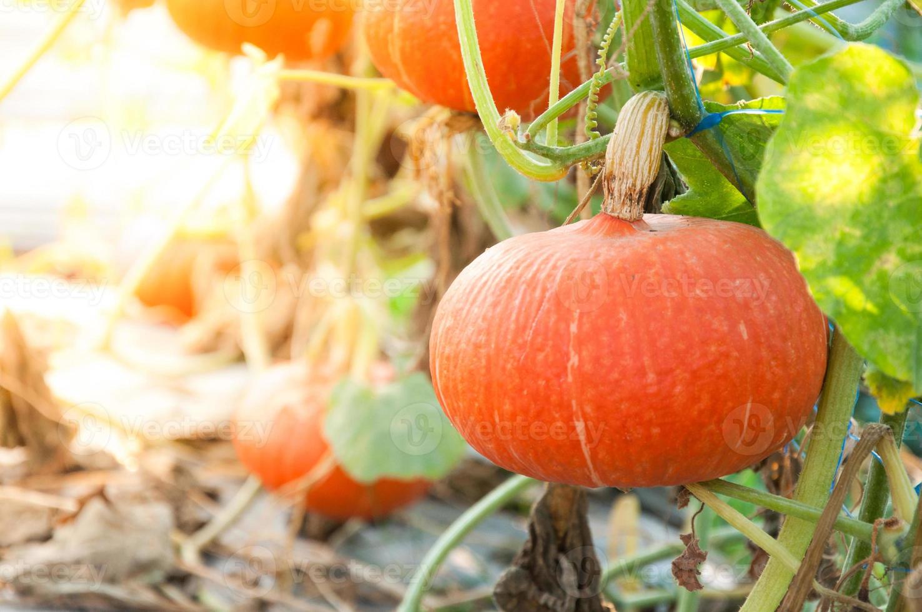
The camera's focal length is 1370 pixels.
> Compute the depth of the pumpkin stem at x=635, y=155 in camera coordinates. Report lengths in inches. No need to be exact. Just the number.
26
> Find the distance between the small orange pumpkin at x=305, y=447 and the camera. Report lengths in inches. No need to be exact. Just the number.
56
> depth of the large foreground pumpkin at x=631, y=351
Report lengths in inches. No need to be exact. Just the number.
25
> How far does the green leaf at x=392, y=431 lie from the point of view of this shot in inches? No need to be exact. Just the number.
48
> Camera-to-pixel x=734, y=277 range in inches? No need to be exact. Just the number.
25
> If I'm looking through this camera, how far away is pixel x=446, y=336 in inches? No need to be exact. Just the number.
27
> What's the camera's distance to pixel x=677, y=383 in inches? No need to be exact. Just the number.
25
> Where along the depth axis is pixel x=590, y=318, counting from the camera in inches? No need to be exact. Just the number.
25
